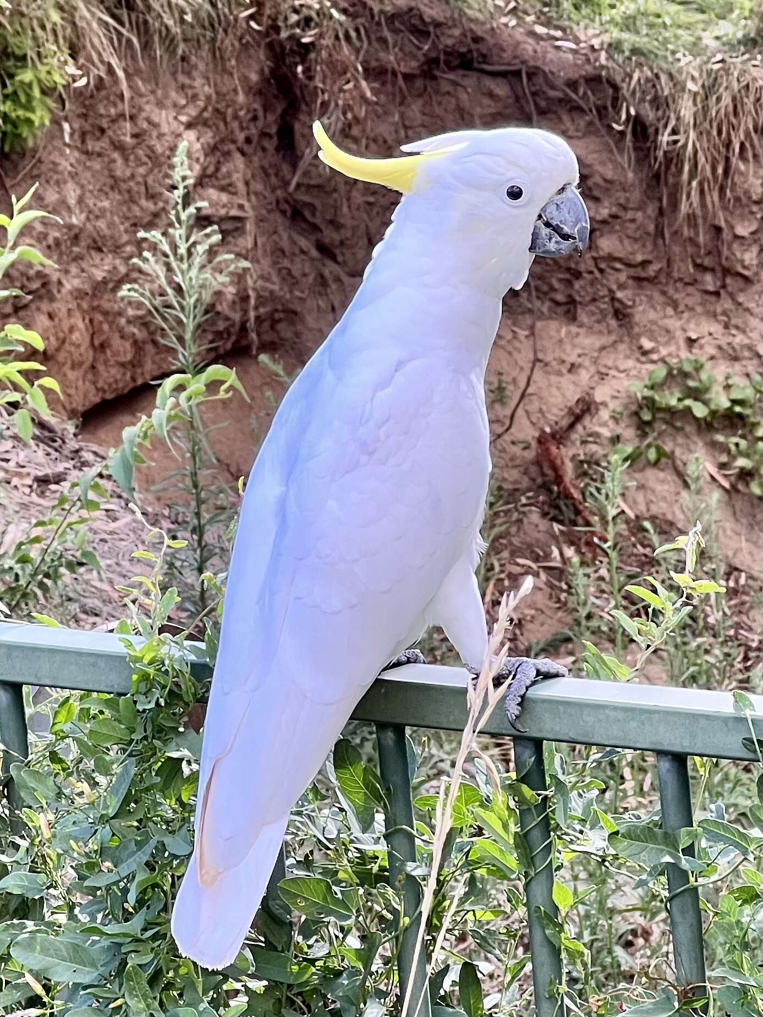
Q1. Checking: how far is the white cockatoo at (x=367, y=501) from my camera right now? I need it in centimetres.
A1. 92.1

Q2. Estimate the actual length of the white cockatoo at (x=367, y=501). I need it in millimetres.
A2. 477

